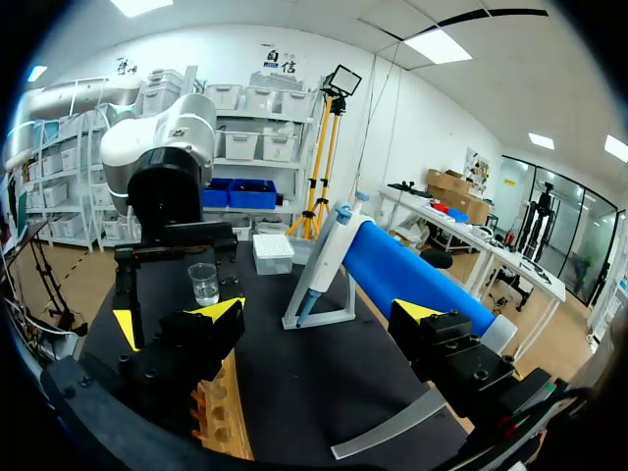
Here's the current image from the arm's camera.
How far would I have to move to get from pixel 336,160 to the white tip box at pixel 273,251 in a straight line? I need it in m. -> 2.08
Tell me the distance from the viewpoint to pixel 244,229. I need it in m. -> 1.79
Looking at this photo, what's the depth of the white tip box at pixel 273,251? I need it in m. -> 0.56
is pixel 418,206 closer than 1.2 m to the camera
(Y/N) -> N
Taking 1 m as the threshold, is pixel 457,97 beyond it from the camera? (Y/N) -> Y
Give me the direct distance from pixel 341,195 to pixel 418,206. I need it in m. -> 1.03
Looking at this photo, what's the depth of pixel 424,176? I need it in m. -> 2.94
